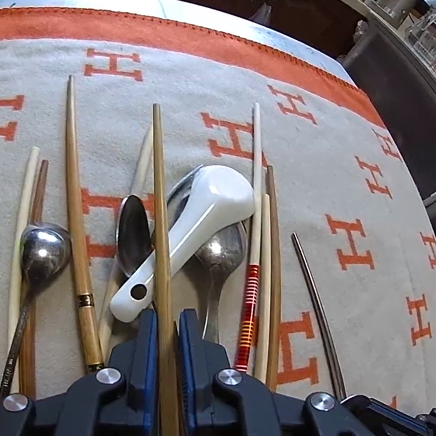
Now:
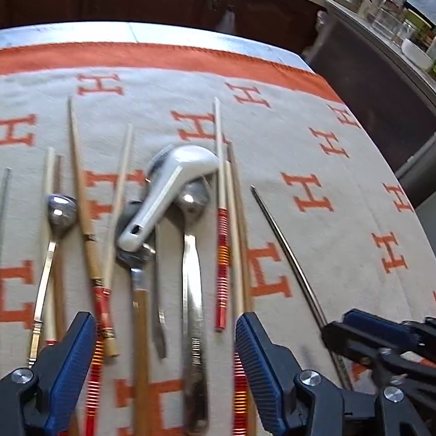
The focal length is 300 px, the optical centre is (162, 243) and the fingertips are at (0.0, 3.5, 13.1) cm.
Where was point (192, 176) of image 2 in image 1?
[228, 220]
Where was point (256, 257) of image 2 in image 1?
[287, 333]
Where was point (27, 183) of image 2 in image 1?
out of view
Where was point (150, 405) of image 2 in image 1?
out of view
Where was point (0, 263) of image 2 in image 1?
out of view
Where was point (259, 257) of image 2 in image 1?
[291, 333]
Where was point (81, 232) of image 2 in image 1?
[64, 284]
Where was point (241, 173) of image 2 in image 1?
[281, 212]
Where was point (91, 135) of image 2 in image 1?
[93, 134]
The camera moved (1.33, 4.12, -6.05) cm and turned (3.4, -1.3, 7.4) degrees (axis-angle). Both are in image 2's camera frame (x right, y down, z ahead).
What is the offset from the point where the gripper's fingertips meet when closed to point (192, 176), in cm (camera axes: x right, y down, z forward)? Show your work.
Match in image 1: (228, 220)
Lens distortion: small
Corrected for the turn = (228, 220) rotated by (-3.4, 1.3, -7.4) degrees = (233, 229)
Parallax in y = 229 - 176 = 53 px
Pixels from centre = 229 - 243 = -14 px
Depth = (focal length · move down - pixels from centre · move ahead) / parallax = (300 · 4.12 - (-14) · (-6.05)) / 53 = (1236 - 84.7) / 53 = 1151.3 / 53 = 21.7 cm
Right of the camera ≈ 2.3 cm
Down from the camera ≈ -5.0 cm
From the fingertips = (right, down, depth) - fingertips = (2.3, -5.0, 21.7) - (0.0, 3.5, 13.1) = (2.3, -8.5, 8.6) cm
Between the fingers? no
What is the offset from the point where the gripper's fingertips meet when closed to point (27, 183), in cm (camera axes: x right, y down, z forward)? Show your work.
Match in image 1: out of view, so can't triangulate
Estimated depth ≈ 20.9 cm
Right of the camera ≈ -10.2 cm
Down from the camera ≈ -4.6 cm
From the fingertips = (right, down, depth) - fingertips = (-10.2, -4.6, 20.9) - (0.0, 3.5, 13.1) = (-10.2, -8.1, 7.8) cm
Between the fingers? no
